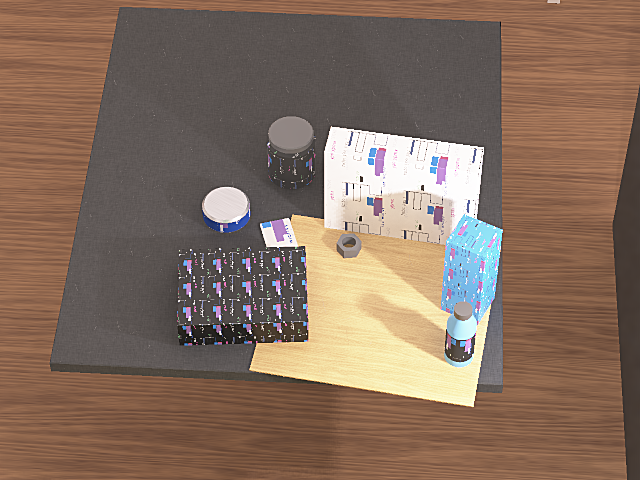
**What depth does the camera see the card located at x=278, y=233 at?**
10.1 feet

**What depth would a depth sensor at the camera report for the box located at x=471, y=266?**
9.3 feet

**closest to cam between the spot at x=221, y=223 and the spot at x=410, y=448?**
the spot at x=221, y=223

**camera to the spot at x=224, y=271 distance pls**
9.7 feet

